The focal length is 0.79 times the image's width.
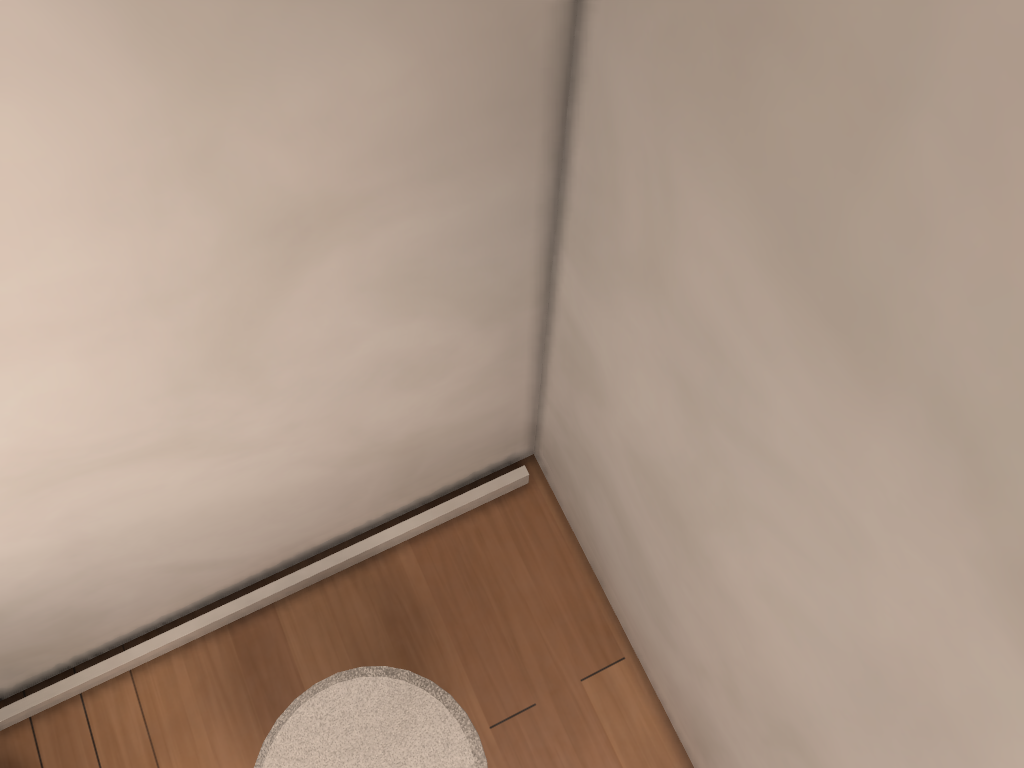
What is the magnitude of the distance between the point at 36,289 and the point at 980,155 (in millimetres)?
864

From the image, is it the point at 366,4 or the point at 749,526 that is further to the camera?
the point at 749,526

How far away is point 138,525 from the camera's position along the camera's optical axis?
1.52 metres

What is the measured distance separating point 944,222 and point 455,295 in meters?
0.87

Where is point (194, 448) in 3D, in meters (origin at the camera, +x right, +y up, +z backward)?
(-0.523, -0.106, -1.348)

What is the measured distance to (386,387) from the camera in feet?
4.86

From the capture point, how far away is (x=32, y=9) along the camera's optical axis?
60.7cm

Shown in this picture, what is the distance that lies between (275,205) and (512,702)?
1.58 meters

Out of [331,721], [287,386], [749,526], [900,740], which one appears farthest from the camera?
[331,721]

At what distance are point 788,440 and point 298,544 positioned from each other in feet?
5.05

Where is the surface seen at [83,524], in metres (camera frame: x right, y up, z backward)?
(-0.737, -0.242, -1.409)

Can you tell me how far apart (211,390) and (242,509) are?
55.0 cm

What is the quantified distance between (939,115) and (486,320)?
1.00 m

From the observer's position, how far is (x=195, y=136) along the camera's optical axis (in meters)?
0.78

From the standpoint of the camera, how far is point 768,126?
2.074 ft

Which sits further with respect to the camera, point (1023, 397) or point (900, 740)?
point (900, 740)

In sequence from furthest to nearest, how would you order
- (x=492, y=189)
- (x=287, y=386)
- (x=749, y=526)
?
(x=287, y=386) → (x=492, y=189) → (x=749, y=526)

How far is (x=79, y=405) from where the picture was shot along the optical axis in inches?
42.80

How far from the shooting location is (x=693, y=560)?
1.30 meters

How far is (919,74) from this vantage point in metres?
0.47

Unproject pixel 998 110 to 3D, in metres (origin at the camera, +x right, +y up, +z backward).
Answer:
(0.258, 0.145, -0.435)

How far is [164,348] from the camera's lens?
1061 millimetres

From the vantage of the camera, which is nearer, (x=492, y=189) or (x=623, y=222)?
(x=623, y=222)
